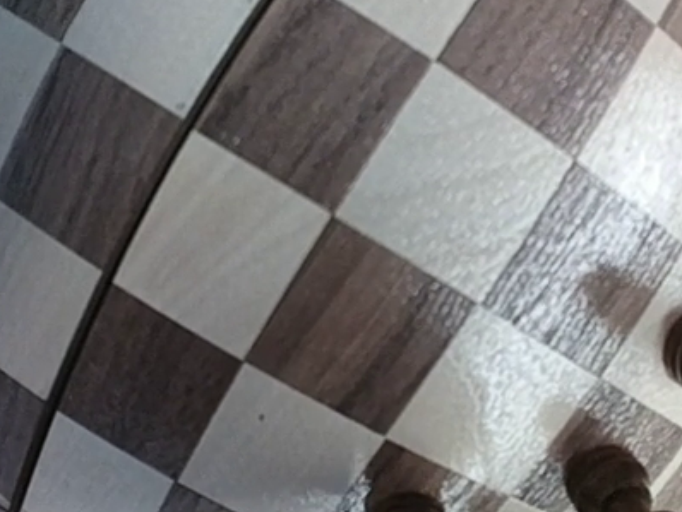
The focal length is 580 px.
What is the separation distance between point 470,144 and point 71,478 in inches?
4.04

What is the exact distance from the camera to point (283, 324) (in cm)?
9.9

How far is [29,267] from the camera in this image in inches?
3.84

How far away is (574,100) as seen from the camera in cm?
9.1

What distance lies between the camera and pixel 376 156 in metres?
0.093

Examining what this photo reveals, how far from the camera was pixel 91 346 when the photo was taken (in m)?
0.100

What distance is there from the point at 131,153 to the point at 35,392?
0.169 feet

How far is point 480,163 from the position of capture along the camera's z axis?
3.69 inches

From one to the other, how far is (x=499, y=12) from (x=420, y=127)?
0.95 inches

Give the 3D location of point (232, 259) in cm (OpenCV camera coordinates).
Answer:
(-1.8, 0.1, 9.7)

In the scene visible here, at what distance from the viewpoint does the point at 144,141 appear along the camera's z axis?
0.093 meters

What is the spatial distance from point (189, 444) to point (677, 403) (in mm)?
99

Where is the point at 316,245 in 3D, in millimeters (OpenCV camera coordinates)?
(-4, -2, 97)

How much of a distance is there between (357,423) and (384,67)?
0.206 feet

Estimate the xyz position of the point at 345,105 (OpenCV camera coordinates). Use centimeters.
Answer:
(0.0, -2.4, 9.2)

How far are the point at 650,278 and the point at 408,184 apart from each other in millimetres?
50

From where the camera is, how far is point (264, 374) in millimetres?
101

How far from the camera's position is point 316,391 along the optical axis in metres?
0.102
